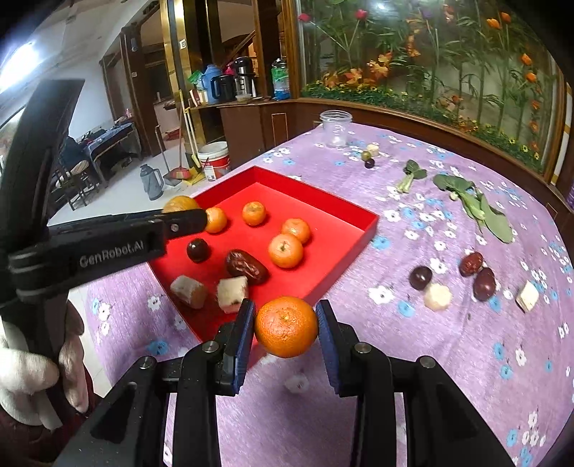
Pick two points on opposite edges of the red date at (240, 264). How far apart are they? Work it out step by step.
Physical size ≈ 4.9 cm
Opposite edges: (225, 258), (268, 277)
Size in pixels = sqrt((268 - 225)^2 + (277 - 258)^2) = 47 px
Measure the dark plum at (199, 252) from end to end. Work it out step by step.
Physical size ≈ 2.9 cm
Opposite edges: (192, 240), (204, 261)
Size in pixels = sqrt((204 - 192)^2 + (261 - 240)^2) = 24 px
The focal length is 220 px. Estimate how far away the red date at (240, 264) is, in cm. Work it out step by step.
Distance = focal length * physical size / size in pixels = 220 * 4.9 / 47 = 22.9 cm
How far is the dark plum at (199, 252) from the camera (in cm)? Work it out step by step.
Distance = focal length * physical size / size in pixels = 220 * 2.9 / 24 = 26.6 cm
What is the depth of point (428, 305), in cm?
19.1
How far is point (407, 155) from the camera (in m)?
0.460
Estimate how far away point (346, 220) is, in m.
0.290
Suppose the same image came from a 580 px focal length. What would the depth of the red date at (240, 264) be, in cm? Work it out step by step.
Distance = focal length * physical size / size in pixels = 580 * 4.9 / 47 = 60.5 cm
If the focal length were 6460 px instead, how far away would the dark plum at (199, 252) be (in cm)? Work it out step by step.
Distance = focal length * physical size / size in pixels = 6460 * 2.9 / 24 = 780.6 cm
